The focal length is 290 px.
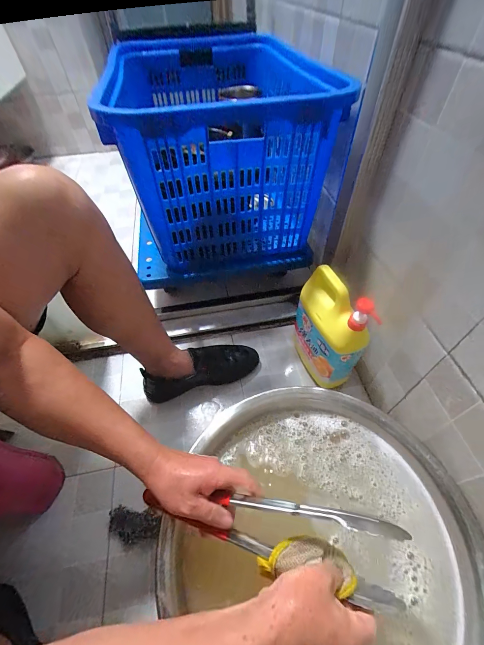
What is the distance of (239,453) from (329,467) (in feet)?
0.524

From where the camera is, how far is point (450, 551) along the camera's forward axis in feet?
1.372

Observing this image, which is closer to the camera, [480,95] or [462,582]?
[480,95]

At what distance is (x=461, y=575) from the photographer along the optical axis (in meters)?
0.400

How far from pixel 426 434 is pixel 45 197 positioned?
69.3 cm

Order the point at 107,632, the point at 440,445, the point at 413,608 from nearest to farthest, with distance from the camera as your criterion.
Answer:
the point at 107,632 < the point at 413,608 < the point at 440,445

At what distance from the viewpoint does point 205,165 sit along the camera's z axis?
52.4cm

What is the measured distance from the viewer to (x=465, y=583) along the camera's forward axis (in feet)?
1.294

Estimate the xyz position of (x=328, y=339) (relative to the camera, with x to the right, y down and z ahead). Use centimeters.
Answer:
(17.3, 3.5, 57.3)

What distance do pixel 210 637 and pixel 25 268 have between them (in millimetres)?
484

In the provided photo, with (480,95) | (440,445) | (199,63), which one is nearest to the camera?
(480,95)

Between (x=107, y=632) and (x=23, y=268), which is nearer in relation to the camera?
(x=107, y=632)

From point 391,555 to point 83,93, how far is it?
5.790ft

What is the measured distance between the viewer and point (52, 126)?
1314mm

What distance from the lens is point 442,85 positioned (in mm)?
369

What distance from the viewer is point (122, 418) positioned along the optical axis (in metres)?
0.389

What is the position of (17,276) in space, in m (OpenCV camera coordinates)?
(-0.324, -0.066, 0.414)

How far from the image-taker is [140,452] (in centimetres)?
37.0

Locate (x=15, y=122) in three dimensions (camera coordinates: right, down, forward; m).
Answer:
(-1.039, -0.920, 1.316)

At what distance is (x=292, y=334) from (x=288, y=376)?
126mm

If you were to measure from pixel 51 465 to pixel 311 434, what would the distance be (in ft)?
1.744

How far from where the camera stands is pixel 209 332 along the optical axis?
2.580 ft

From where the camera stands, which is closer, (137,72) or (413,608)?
(413,608)
